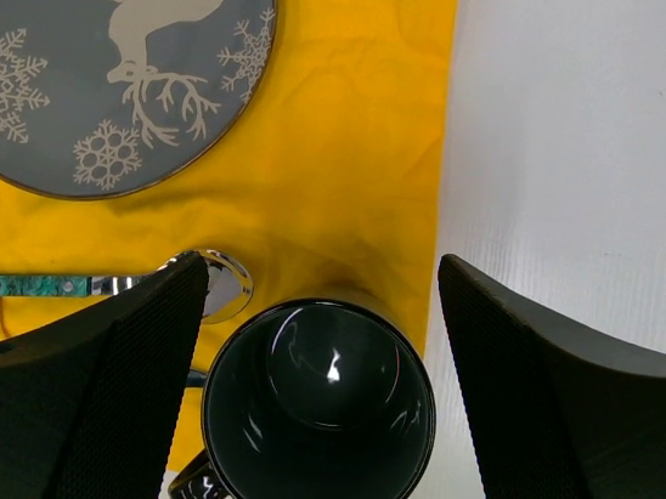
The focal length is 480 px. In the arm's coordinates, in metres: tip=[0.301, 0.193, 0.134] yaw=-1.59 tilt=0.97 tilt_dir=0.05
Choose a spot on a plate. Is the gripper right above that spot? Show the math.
Plate: pixel (103, 43)
Spot straight below the gripper: (345, 258)
Gap right in the picture ~ -0.141 m
Gap up in the picture ~ 0.125 m
Picture right, in the arm's axes = (cos(yaw), sin(yaw)) = (cos(-1.59), sin(-1.59)) = (-0.019, -1.000)
Picture up, in the arm's axes = (-sin(yaw), cos(yaw)) = (1.000, -0.019)
Move = gap right * picture right + gap up * picture up = -0.141 * (-0.019, -1.000) + 0.125 * (1.000, -0.019) = (0.128, 0.139) m
Goal = tip + move = (0.301, 0.193) + (0.128, 0.139) = (0.429, 0.332) m
Distance to move = sqrt(0.128**2 + 0.139**2) = 0.189 m
Lined up (within 0.02 m)? 0.189 >= 0.02, so no
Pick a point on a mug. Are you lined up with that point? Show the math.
Mug: pixel (320, 401)
Spot straight below the gripper: (345, 258)
Gap right in the picture ~ -0.014 m
Gap up in the picture ~ -0.077 m
Picture right, in the arm's axes = (cos(yaw), sin(yaw)) = (cos(-1.59), sin(-1.59)) = (-0.019, -1.000)
Picture up, in the arm's axes = (-sin(yaw), cos(yaw)) = (1.000, -0.019)
Move = gap right * picture right + gap up * picture up = -0.014 * (-0.019, -1.000) + (-0.077) * (1.000, -0.019) = (-0.077, 0.015) m
Goal = tip + move = (0.301, 0.193) + (-0.077, 0.015) = (0.224, 0.208) m
Distance to move = sqrt((-0.077)**2 + 0.015**2) = 0.078 m
Lined up (within 0.02 m)? 0.078 >= 0.02, so no
